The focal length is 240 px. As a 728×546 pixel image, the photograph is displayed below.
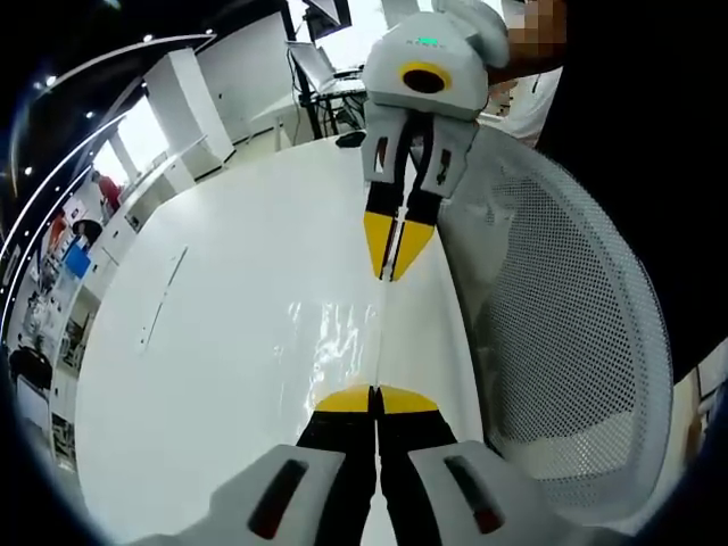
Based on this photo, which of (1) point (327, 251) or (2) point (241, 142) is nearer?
(1) point (327, 251)

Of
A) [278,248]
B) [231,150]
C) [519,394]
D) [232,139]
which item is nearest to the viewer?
[519,394]

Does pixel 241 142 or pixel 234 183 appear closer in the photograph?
pixel 234 183

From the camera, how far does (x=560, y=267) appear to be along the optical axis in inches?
7.31

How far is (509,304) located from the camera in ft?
0.813

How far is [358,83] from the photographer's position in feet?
2.249

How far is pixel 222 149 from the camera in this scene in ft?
9.022

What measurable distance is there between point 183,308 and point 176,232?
372mm

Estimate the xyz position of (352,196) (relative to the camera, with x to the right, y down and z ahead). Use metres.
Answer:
(-0.038, -0.154, 0.457)

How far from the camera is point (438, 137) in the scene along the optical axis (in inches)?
5.92

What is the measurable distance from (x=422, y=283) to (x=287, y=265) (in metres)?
0.213

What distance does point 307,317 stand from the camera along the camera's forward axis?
308 mm

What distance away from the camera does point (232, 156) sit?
9.971 ft

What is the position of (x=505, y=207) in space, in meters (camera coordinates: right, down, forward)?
(0.170, -0.086, 0.266)

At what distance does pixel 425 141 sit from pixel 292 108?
2034 mm

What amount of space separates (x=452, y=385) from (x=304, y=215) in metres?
0.385

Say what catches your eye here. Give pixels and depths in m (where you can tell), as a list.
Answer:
- white table (228, 296): 0.358 m
- clear plastic zip bag (337, 341)
- white mesh office chair (569, 341)

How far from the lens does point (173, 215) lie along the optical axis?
26.29 inches
